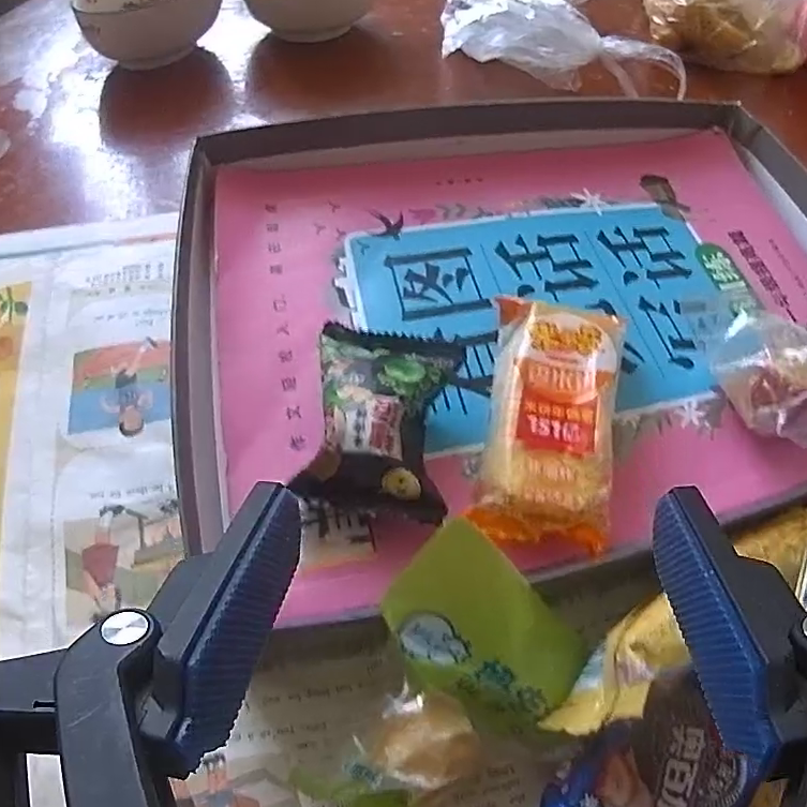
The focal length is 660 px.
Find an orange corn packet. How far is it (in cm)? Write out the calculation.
Position in the image: (547, 472)
Opposite edges: (490, 417), (610, 432)
Apparent size = sqrt((610 - 490)^2 + (432 - 417)^2) = 121 px
True size: about 4.0 cm
Depth = focal length * true size / apparent size = 660 * 4.0 / 121 = 21.8 cm
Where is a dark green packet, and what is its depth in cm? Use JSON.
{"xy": [379, 380], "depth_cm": 21.5}
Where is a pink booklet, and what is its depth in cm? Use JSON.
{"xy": [630, 230], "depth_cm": 32.4}
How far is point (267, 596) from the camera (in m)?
0.092
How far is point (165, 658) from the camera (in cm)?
6.6
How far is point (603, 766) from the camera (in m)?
0.153
